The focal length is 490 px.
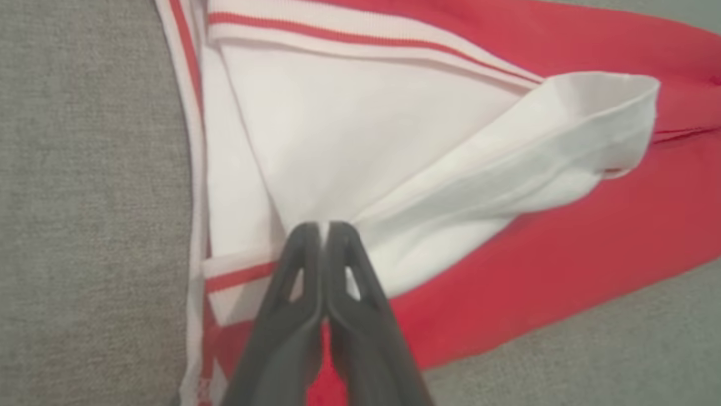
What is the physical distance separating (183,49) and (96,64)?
26mm

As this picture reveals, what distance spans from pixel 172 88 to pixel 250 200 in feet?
0.145

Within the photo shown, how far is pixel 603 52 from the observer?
247 millimetres

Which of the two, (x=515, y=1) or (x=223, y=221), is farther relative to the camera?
(x=515, y=1)

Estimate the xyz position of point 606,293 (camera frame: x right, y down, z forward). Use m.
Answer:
(0.101, 0.037, 0.206)

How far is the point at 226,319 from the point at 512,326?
0.101m

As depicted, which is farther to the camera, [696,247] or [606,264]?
[696,247]

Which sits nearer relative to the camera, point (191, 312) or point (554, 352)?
point (191, 312)

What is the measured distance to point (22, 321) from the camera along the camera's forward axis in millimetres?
110

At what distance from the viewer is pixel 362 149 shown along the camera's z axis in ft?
0.509

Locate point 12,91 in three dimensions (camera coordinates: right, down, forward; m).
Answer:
(-0.093, -0.030, 0.125)

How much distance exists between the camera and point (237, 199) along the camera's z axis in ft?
0.449

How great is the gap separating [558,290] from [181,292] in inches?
5.33

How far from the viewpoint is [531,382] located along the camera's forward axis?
0.184 meters

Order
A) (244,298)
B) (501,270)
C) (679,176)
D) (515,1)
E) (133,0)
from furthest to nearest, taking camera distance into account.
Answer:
(679,176) → (515,1) → (501,270) → (133,0) → (244,298)

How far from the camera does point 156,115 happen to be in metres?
0.142

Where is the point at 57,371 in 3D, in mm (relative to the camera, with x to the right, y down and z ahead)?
(-72, 40, 111)

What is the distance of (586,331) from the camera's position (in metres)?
0.205

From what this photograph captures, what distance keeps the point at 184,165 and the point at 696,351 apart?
0.820 ft

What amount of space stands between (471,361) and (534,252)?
47 millimetres

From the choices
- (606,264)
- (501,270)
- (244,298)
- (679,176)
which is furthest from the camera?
(679,176)

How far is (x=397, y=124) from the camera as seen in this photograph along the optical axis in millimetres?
165

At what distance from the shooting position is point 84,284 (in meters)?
0.119
